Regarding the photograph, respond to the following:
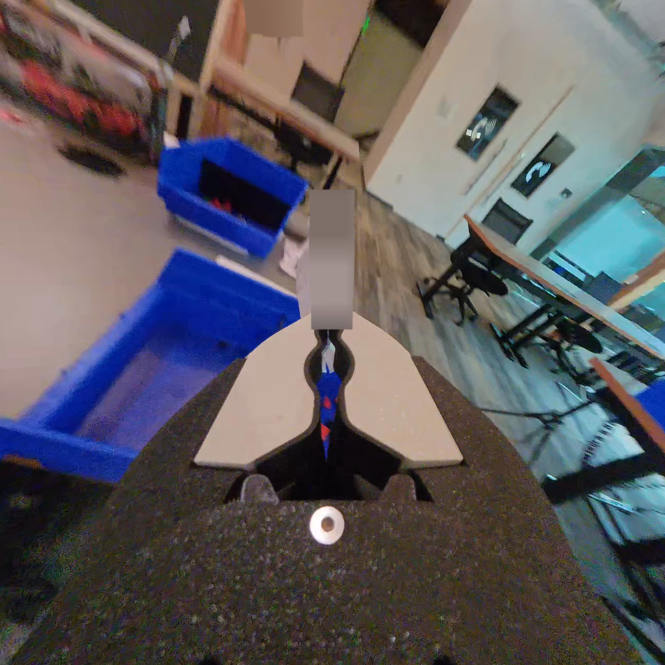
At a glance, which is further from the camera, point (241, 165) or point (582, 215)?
point (582, 215)

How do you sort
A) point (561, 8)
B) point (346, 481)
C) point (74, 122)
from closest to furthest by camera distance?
1. point (346, 481)
2. point (74, 122)
3. point (561, 8)

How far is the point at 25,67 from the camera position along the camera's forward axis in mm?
478

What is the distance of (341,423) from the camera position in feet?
0.245

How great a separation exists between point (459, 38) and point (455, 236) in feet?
8.090

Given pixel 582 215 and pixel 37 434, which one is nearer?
pixel 37 434

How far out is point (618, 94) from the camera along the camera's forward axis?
11.817 ft

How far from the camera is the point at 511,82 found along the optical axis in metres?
3.611

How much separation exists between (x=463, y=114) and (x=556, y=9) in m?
1.216

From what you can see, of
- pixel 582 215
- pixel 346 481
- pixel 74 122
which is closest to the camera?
pixel 346 481

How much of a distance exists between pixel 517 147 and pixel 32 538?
18.493ft

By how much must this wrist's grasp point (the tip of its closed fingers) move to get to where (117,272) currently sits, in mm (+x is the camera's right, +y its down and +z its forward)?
(-281, -69, 221)

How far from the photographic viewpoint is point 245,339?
1.215ft

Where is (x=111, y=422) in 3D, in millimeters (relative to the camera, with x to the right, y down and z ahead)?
(-199, 81, 251)

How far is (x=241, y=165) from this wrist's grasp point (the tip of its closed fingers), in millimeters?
683

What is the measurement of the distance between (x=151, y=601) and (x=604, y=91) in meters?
5.915

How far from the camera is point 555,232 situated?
15.425ft

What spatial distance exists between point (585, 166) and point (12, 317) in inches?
240.85

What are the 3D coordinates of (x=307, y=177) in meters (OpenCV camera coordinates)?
(-0.323, -2.023, 3.634)

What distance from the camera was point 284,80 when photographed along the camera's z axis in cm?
435.7

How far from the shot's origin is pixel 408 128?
13.109 ft

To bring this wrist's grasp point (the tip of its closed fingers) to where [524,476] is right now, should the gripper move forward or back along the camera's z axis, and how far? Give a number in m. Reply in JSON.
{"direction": "back", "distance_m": 0.083}

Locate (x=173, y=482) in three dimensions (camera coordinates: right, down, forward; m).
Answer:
(-0.034, 0.032, 0.060)

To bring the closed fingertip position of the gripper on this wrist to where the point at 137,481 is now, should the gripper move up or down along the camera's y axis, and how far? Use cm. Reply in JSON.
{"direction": "down", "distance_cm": 4.2}

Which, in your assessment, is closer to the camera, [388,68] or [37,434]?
[37,434]

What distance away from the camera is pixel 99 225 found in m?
0.405

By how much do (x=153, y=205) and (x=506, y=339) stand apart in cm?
319.1
